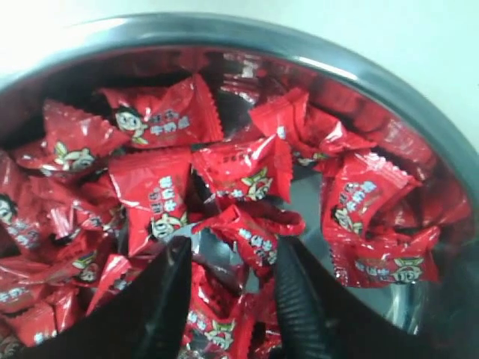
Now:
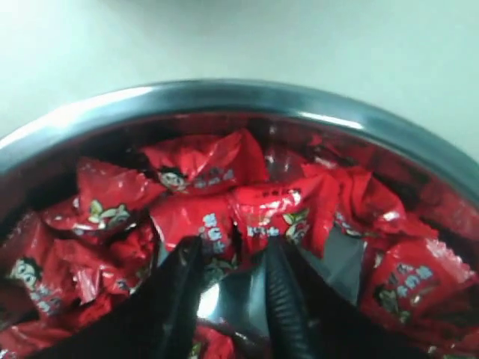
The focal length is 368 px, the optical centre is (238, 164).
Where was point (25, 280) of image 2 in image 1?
[1, 215]
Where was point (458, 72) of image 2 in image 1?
[411, 15]
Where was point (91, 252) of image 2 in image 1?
[65, 190]
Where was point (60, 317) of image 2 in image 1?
[39, 253]
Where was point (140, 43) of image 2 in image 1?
out of view
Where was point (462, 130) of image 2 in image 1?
[413, 72]
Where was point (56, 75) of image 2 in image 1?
[18, 15]
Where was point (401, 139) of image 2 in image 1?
[350, 73]
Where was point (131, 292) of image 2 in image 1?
[105, 226]
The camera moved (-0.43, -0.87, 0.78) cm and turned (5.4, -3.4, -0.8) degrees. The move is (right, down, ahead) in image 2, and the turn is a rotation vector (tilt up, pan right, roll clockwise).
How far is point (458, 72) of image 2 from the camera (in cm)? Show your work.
Same point in image 1: (411, 15)
Lens distortion: small
Corrected for the turn = (411, 15) rotated by (-5.4, 3.4, 0.8) degrees = (434, 53)
Shift in x = 434 − 458 = -24 px
Pixels from centre = 434 − 238 = 196 px
Depth = (focal length × move right − pixels from centre × move ahead) ÷ shift = (368 × (-0.43) − 196 × 0.78) ÷ (-24) = (-158.24 − 152.88) ÷ (-24) = -311.12 ÷ (-24) = 13.0 cm
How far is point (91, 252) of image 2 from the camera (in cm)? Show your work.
Same point in image 1: (65, 190)
Lens distortion: small
Corrected for the turn = (65, 190) rotated by (-5.4, 3.4, 0.8) degrees = (89, 222)
Shift in y = 222 − 252 = -30 px
Pixels from centre = 222 − 164 = 58 px
Depth = (focal length × move down − pixels from centre × move ahead) ÷ shift = (368 × (-0.87) − 58 × 0.78) ÷ (-30) = (-320.16 − 45.24) ÷ (-30) = -365.4 ÷ (-30) = 12.2 cm
